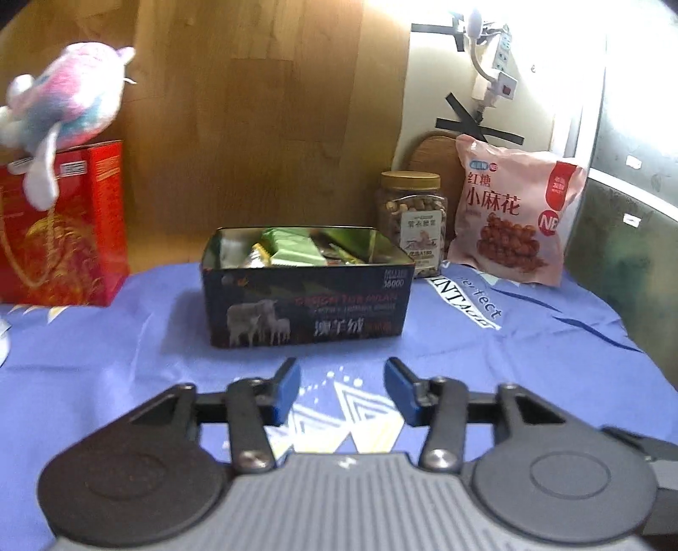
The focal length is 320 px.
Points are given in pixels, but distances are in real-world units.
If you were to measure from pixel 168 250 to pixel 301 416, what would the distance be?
1.102 feet

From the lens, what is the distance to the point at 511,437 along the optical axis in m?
0.062

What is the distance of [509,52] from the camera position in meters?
0.377

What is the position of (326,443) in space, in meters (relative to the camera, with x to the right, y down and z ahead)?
(-0.015, 0.110, 0.206)

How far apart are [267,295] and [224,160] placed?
24.1 centimetres

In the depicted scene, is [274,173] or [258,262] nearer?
[258,262]

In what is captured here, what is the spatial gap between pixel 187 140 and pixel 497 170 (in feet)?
1.523

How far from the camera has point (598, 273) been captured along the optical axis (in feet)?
1.662

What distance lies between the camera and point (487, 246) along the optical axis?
0.485 metres

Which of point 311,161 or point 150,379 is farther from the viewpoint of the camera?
point 311,161

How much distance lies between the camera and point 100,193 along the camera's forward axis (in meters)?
0.266

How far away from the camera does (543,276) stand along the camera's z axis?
463 millimetres

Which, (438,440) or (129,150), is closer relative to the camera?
(438,440)

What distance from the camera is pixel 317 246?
38.2 cm

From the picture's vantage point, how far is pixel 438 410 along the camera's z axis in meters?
0.078

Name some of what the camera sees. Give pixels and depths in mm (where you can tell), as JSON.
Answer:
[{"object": "plush toy", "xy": [64, 110]}, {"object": "red carton", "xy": [64, 225]}, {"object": "blue cloth", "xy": [509, 365], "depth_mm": 294}, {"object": "dark tin box", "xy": [307, 312], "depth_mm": 286}, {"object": "wood panel", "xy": [263, 106], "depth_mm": 364}, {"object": "pink snack bag", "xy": [515, 221], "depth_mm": 441}]

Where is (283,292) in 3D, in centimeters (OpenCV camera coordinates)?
(-5.6, 0.3, 27.0)

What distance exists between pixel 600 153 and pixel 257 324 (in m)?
0.703
